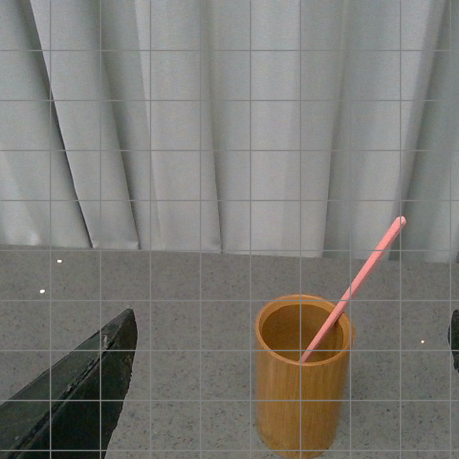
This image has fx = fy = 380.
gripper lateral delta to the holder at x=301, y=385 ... right: 3 cm
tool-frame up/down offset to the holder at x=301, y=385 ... down: 18 cm
